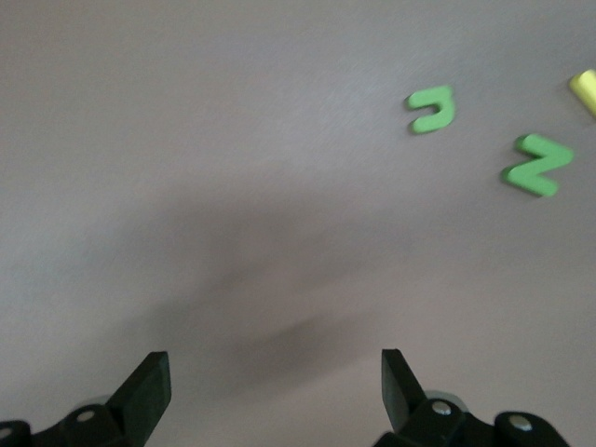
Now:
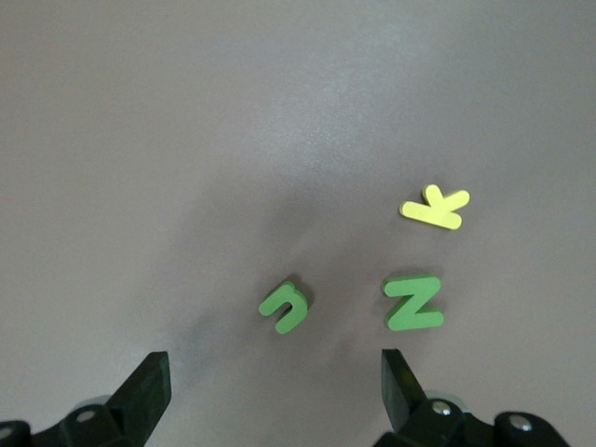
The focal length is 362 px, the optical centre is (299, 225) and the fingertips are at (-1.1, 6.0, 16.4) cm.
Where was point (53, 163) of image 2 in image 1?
out of view
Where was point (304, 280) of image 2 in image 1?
[460, 95]
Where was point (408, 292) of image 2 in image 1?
[543, 152]
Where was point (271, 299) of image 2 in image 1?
[426, 93]
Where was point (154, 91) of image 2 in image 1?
out of view
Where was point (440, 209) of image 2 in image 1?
out of view
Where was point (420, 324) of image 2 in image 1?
[534, 187]
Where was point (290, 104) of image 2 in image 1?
out of view
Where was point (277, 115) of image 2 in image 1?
out of view
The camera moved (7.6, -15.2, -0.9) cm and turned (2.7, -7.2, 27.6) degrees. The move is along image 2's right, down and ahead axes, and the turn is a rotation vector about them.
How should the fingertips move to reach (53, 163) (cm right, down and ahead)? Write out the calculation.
Match in image 1: out of view, so can't triangulate
Estimated depth ≈ 21.1 cm
Right of the camera ≈ -14.6 cm
Down from the camera ≈ -3.6 cm
Offset = (right, down, depth) - fingertips = (-14.6, -3.6, 21.1) - (-1.1, 6.0, 16.4) = (-13.5, -9.6, 4.7) cm
Between the fingers? no
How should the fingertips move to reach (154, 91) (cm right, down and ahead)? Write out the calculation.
Match in image 1: out of view, so can't triangulate
Estimated depth ≈ 20.4 cm
Right of the camera = (x - centre x) · depth / focal length = (154 - 299) · 20.4 / 362 = -8.2 cm
Down from the camera = (y - centre y) · depth / focal length = (91 - 225) · 20.4 / 362 = -7.6 cm
Offset = (right, down, depth) - fingertips = (-8.2, -7.6, 20.4) - (-1.1, 6.0, 16.4) = (-7.1, -13.6, 4.0) cm
Between the fingers? no
